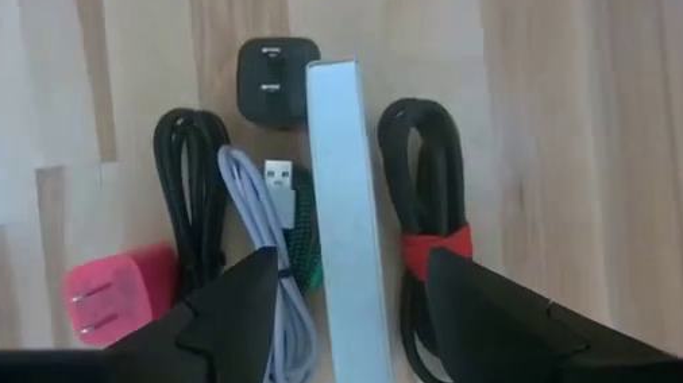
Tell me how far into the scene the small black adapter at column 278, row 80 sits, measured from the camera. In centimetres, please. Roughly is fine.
~17 centimetres.
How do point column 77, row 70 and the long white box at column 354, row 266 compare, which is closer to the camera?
The long white box at column 354, row 266.
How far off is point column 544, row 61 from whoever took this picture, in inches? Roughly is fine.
~8 inches.
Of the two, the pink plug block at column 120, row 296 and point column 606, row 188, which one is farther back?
Point column 606, row 188.
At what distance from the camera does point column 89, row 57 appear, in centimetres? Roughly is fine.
~21 centimetres.
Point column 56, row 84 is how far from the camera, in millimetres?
~207 millimetres.
